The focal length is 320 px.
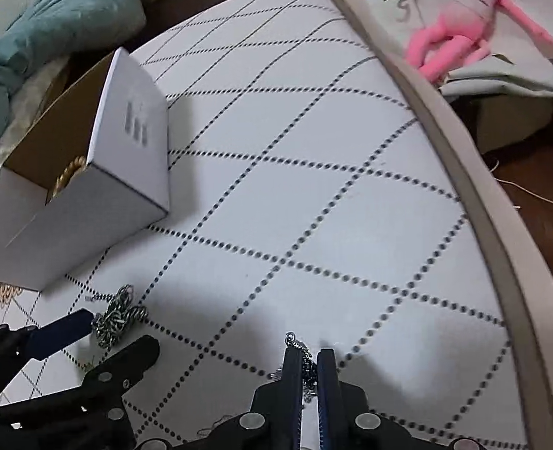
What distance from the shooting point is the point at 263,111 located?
204 millimetres

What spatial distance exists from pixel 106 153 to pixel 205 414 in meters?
0.147

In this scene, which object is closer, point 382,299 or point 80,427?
point 80,427

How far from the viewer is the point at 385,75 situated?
0.188m

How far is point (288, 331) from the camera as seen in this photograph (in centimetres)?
14.7

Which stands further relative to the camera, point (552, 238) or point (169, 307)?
point (552, 238)

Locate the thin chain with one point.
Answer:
(306, 374)

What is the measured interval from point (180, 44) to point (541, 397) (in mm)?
404

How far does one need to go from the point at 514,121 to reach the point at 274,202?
53.8 cm

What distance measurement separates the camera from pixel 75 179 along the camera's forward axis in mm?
143

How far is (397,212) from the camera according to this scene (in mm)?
149

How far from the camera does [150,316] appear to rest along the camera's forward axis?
179mm

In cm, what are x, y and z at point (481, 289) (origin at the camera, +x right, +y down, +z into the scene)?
(9.4, 2.7, 12.3)

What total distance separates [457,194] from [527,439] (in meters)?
0.132

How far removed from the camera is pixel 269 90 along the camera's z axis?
0.210m

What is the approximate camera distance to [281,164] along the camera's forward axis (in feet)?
0.599

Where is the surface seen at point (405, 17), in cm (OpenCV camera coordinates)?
(24.9, -44.9, 52.8)

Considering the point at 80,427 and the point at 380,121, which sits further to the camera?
the point at 380,121
